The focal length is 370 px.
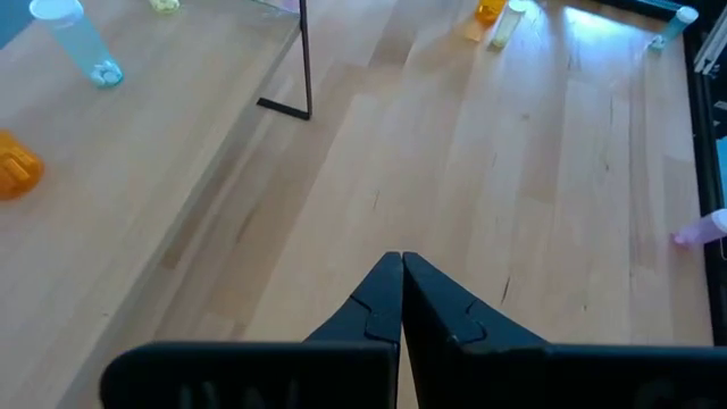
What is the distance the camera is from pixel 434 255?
0.41m

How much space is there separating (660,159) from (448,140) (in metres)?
0.30

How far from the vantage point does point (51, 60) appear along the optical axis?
0.29 m

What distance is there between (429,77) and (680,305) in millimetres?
410

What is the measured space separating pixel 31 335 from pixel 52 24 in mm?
189

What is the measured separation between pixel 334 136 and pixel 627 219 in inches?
14.85

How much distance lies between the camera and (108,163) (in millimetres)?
255

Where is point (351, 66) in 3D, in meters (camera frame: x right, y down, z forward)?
(-0.021, -0.198, 0.513)

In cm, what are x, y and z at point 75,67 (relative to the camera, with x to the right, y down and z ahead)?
(-22.9, -11.0, 28.6)

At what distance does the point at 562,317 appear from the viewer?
390 millimetres

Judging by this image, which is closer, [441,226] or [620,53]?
[441,226]

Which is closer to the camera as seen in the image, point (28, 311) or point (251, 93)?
point (28, 311)

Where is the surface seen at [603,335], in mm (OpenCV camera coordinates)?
(252, 136, 387)

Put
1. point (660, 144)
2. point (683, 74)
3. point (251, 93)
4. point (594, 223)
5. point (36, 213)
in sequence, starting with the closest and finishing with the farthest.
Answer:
1. point (36, 213)
2. point (251, 93)
3. point (594, 223)
4. point (660, 144)
5. point (683, 74)

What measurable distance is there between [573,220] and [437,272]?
42.0 centimetres

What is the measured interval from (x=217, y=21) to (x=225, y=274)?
23.9cm

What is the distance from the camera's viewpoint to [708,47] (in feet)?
1.89

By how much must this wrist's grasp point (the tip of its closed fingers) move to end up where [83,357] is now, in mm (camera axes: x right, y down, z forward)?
(-169, 65, 94)

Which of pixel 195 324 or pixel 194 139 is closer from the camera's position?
pixel 194 139

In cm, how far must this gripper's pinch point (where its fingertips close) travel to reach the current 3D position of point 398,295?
3.3

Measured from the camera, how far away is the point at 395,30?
0.55 meters

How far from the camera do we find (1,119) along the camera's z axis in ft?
0.85

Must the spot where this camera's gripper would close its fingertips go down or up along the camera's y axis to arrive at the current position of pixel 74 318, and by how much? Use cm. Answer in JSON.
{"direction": "down", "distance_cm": 4.5}

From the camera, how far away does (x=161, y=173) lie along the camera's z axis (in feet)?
0.84

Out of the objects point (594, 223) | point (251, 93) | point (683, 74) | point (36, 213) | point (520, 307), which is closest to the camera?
point (36, 213)

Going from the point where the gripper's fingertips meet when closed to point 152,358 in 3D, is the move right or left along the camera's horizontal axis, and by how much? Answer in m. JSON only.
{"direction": "left", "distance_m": 0.030}

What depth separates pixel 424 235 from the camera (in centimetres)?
41.4
